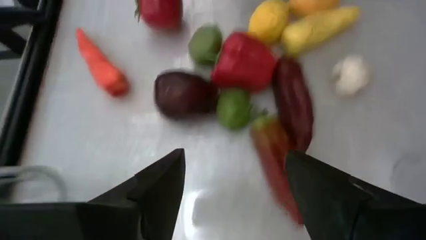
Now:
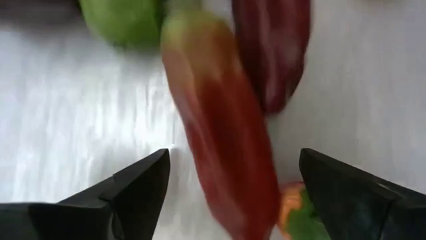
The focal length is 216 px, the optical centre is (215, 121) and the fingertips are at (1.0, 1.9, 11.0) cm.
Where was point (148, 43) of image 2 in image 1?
[242, 126]
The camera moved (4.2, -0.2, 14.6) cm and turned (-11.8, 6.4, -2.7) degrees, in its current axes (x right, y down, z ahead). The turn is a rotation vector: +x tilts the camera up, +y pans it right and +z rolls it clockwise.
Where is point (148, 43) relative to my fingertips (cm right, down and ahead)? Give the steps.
Match in image 1: (242, 126)
Lens distortion: small
Without the rotation = (242, 126) rotated by (11.8, -6.4, 2.7) degrees = (219, 82)
Shift in x = 219 - 148 = 71 px
Pixels from centre = 219 - 215 = 4 px
Depth = (focal length * move right - pixels from centre * move ahead) / shift = (216 * 4.2 - 4 * 14.6) / 71 = (907.2 - 58.4) / 71 = 848.8 / 71 = 12.0 cm
Right of the camera = (x - centre x) * depth / focal length = (148 - 215) * 12.0 / 216 = -3.7 cm
Down from the camera = (y - centre y) * depth / focal length = (43 - 121) * 12.0 / 216 = -4.3 cm
From the fingertips = (right, down, depth) - fingertips = (-3.7, -4.3, 12.0) - (1.0, 1.9, 11.0) = (-4.7, -6.2, 1.0) cm
Between the fingers? no
